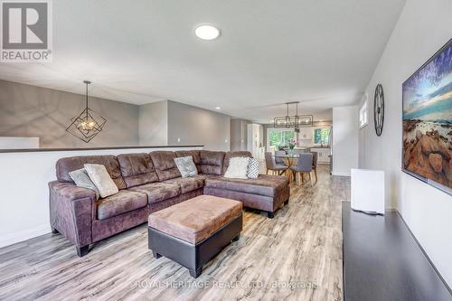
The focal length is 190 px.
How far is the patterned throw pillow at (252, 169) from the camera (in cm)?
368.4
